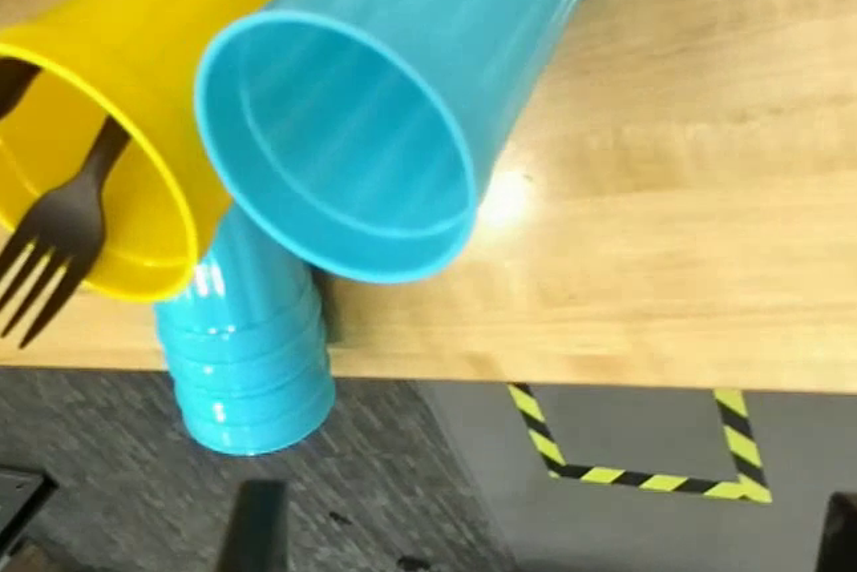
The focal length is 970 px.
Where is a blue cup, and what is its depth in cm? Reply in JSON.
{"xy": [362, 88], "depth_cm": 28.8}
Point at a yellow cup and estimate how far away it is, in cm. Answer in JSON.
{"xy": [114, 45], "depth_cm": 25.3}
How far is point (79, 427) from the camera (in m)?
3.405
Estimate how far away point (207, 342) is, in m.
0.421
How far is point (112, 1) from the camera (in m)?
0.265
